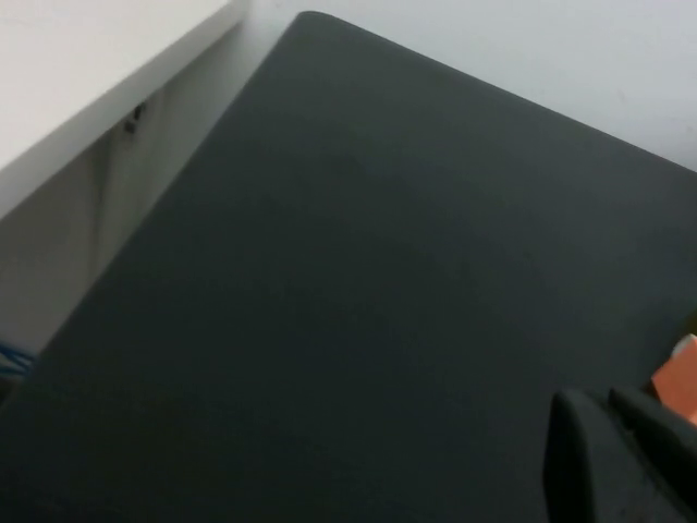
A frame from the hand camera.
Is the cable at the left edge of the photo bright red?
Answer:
No, the cable-like item at the left edge is blue.
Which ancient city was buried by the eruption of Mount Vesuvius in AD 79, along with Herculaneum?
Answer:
Pompeii
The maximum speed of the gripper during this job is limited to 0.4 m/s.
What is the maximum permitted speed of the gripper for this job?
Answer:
The maximum permitted speed of the gripper is 0.4 m/s.
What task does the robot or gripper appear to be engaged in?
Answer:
Possibly handling a small object
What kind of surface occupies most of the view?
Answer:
A smooth, dark, flat surface resembling a tabletop occupies most of the view.
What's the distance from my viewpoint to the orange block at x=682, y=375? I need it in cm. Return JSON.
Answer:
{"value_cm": 33.6}
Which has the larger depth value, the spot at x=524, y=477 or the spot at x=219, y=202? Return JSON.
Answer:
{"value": "spot at x=219, y=202"}
